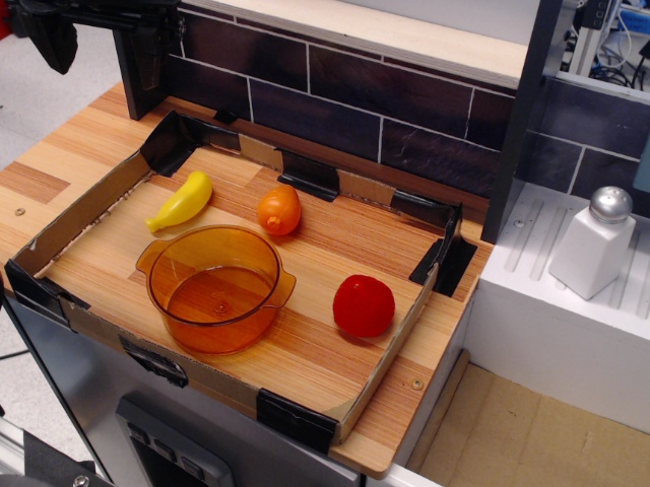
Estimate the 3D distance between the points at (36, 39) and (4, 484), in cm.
24.5
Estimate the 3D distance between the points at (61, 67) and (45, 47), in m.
0.02
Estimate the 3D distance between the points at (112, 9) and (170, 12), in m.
0.04
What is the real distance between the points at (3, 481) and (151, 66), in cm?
23.2
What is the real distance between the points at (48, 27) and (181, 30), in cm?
7.7
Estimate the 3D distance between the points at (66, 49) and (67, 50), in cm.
0.2
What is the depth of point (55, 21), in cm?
36.1
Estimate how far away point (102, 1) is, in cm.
32.8
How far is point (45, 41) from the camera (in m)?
0.36
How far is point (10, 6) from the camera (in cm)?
35.2
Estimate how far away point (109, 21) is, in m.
0.35
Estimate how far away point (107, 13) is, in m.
0.35
